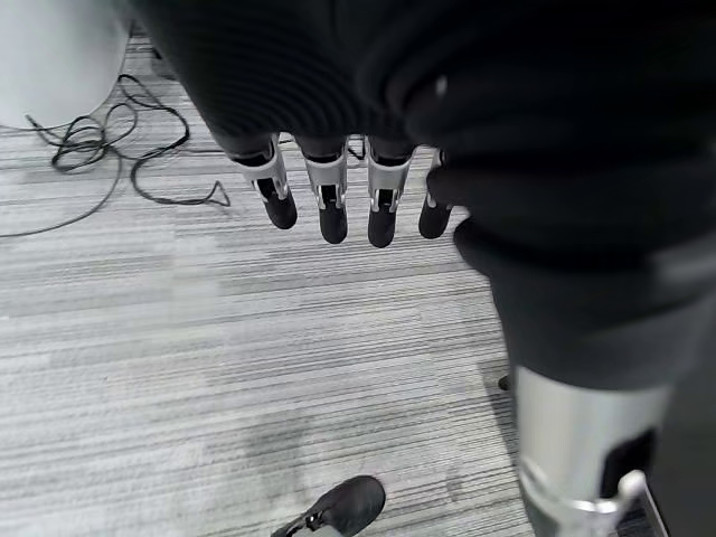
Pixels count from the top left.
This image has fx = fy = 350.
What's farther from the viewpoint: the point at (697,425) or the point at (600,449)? The point at (697,425).
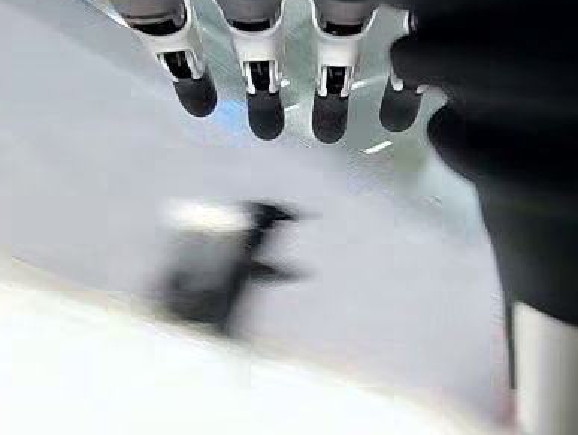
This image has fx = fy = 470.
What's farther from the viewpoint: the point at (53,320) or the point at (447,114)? The point at (53,320).
